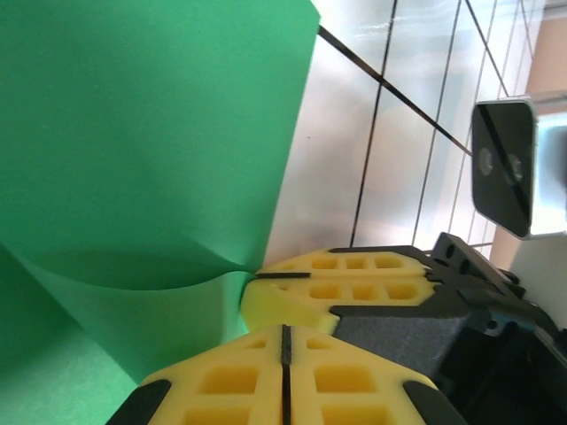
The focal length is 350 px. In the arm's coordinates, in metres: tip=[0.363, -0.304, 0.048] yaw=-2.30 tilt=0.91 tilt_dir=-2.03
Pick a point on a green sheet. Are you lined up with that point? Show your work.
Green sheet: pixel (148, 114)
Where the gripper would land if it went straight down: (202, 301)
Offset right in the picture ~ -0.012 m
Offset up in the picture ~ 0.059 m
Picture right, in the arm's axes = (cos(yaw), sin(yaw)) = (cos(-2.30), sin(-2.30)) = (-0.666, -0.746)
Picture up, in the arm's axes = (-sin(yaw), cos(yaw)) = (0.746, -0.666)
Move = offset right * picture right + offset up * picture up = -0.012 * (-0.666, -0.746) + 0.059 * (0.746, -0.666) = (0.052, -0.030) m
New position = tip + move = (0.363, -0.304) + (0.052, -0.030) = (0.415, -0.334) m
Length of the move = sqrt(0.052**2 + (-0.030)**2) = 0.060 m
Lined up (within 0.02 m)? 0.060 >= 0.02, so no
